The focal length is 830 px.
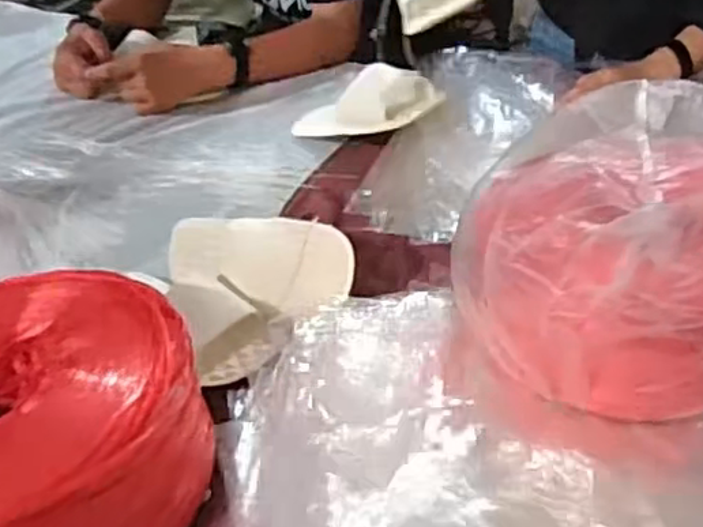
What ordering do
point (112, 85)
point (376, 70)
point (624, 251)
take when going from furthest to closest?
point (112, 85) → point (376, 70) → point (624, 251)

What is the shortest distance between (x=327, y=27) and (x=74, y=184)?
49.9 cm

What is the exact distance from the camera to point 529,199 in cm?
65.8

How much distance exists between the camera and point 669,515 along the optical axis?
1.795ft

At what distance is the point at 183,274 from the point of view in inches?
34.86

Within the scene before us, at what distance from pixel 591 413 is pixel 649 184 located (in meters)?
0.194

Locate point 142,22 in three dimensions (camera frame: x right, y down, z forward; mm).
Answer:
(-370, -436, 1602)

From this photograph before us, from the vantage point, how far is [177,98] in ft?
4.301

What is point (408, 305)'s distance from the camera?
0.778 metres

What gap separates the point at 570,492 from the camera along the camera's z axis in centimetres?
56.6

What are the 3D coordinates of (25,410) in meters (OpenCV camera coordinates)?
(-0.223, 0.103, 0.619)

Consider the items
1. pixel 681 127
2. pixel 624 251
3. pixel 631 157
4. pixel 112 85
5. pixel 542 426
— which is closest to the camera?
pixel 624 251

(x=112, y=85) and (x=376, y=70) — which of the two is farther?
(x=112, y=85)

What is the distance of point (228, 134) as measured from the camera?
1230 millimetres

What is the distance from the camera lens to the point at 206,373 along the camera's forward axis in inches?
31.29

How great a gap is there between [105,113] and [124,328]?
739mm

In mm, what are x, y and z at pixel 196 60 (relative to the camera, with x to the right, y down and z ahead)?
(-224, -302, 1303)

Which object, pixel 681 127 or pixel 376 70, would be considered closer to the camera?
pixel 681 127

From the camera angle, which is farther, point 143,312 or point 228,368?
point 228,368

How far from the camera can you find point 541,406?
657mm

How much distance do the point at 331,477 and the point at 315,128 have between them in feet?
2.315

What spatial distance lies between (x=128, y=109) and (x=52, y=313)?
708 millimetres

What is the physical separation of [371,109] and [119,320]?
0.477 m
